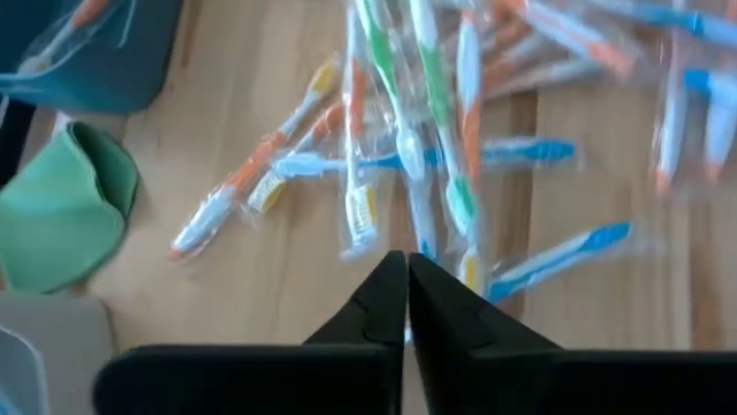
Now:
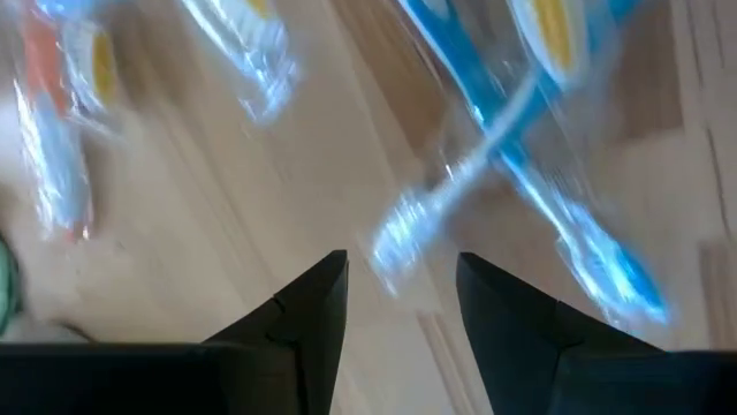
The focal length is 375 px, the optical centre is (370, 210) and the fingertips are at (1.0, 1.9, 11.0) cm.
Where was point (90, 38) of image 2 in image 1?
[277, 183]
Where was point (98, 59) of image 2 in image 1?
[274, 191]
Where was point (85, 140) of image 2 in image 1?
[234, 214]
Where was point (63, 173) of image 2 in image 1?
[207, 222]
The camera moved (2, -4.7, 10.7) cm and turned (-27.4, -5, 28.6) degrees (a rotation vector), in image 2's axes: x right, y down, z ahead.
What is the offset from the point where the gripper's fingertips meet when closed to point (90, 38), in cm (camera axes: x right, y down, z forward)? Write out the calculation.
Match in image 1: (277, 183)
Lens distortion: small
Corrected for the turn = (277, 183) rotated by (27.4, 5, -28.6) degrees = (251, 41)
Parallax in x = 251 − 90 = 161 px
Pixels from centre = 251 − 370 = -119 px
Depth = (focal length × move right − pixels from centre × move ahead) / parallax = (375 × 2 − (-119) × 10.7) / 161 = (750 − (-1273.3)) / 161 = 2023.3 / 161 = 12.6 cm
Right of the camera ≈ -9.6 cm
Down from the camera ≈ -5.8 cm
From the fingertips = (right, down, depth) − fingertips = (-9.6, -5.8, 12.6) − (1.0, 1.9, 11.0) = (-10.6, -7.7, 1.6) cm
Between the fingers? no
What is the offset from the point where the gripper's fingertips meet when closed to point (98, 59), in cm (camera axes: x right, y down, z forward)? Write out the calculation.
Match in image 1: (274, 191)
Lens distortion: small
Corrected for the turn = (274, 191) rotated by (27.4, 5, -28.6) degrees = (254, 51)
Parallax in x = 254 − 98 = 156 px
Pixels from centre = 254 − 370 = -116 px
Depth = (focal length × move right − pixels from centre × move ahead) / parallax = (375 × 2 − (-116) × 10.7) / 156 = (750 − (-1241.2)) / 156 = 1991.2 / 156 = 12.8 cm
Right of the camera = (x − centre x) × depth / focal length = (98 − 370) × 12.8 / 375 = -9.3 cm
Down from the camera = (y − centre y) × depth / focal length = (59 − 210) × 12.8 / 375 = -5.2 cm
From the fingertips = (right, down, depth) − fingertips = (-9.3, -5.2, 12.8) − (1.0, 1.9, 11.0) = (-10.3, -7.1, 1.8) cm
Between the fingers? no
